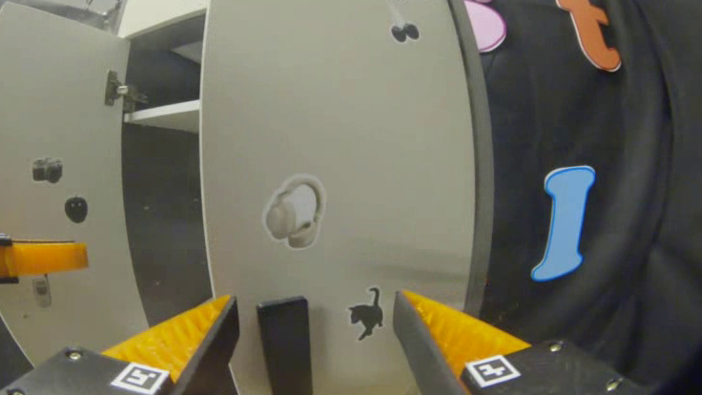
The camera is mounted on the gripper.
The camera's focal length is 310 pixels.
Query: I need to know which is nearer the camera, pixel (128, 141) or pixel (465, 206).
Result: When pixel (128, 141) and pixel (465, 206) are compared by distance to the camera, the closer is pixel (465, 206).
Query: Which object, pixel (84, 70) or pixel (337, 54), has more distance to the camera?
Result: Comparing pixel (84, 70) with pixel (337, 54), the object at greater depth is pixel (84, 70).
Query: I want to know how far pixel (515, 301) is from the camera. In centimetres, please.
Result: The picture puts pixel (515, 301) at a depth of 63.7 cm.
Query: Say which is nearer to the lens: pixel (399, 217) or pixel (464, 209).
Result: Comparing pixel (399, 217) and pixel (464, 209), the smaller distance from the camera belongs to pixel (399, 217).
